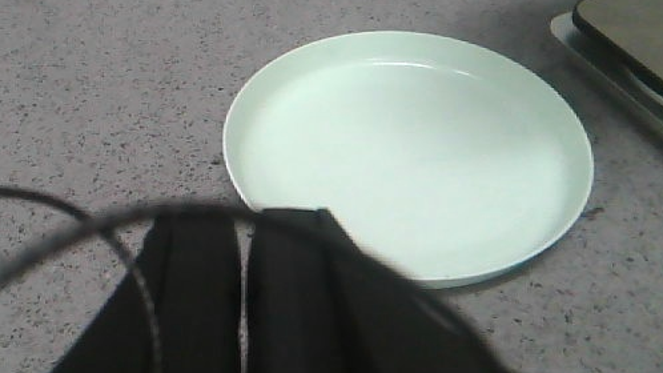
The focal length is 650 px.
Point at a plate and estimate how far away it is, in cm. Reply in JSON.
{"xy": [450, 160], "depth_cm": 34.3}
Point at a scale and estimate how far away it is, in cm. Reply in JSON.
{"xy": [615, 32], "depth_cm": 35.9}
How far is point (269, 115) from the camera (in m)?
0.377
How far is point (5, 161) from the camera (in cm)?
37.2
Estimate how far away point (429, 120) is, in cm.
36.7
